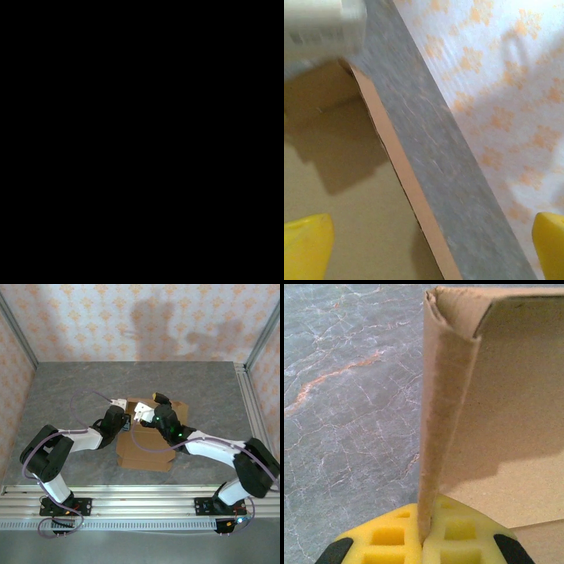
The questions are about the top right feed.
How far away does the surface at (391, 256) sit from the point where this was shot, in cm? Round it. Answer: Estimated at 19 cm.
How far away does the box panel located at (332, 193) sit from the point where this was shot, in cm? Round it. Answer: Estimated at 19 cm.
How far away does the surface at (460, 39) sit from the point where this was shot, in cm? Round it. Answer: Estimated at 48 cm.
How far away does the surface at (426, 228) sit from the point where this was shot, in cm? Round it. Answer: Estimated at 14 cm.
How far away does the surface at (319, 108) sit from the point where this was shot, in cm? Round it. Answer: Estimated at 18 cm.
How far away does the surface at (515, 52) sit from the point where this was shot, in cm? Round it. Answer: Estimated at 43 cm.
